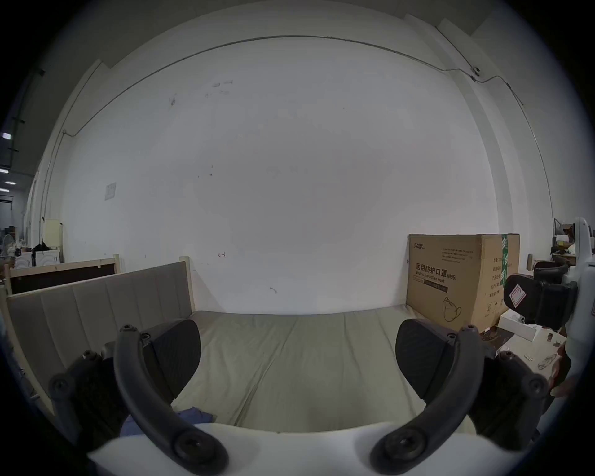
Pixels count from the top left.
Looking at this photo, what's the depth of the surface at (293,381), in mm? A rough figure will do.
471 mm.
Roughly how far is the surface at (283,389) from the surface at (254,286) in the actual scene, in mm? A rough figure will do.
706 mm.
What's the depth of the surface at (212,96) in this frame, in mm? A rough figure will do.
1062 mm.
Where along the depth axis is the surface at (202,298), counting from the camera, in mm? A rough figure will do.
1081 mm.
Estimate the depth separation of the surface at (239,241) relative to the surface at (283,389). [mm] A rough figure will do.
644 mm.
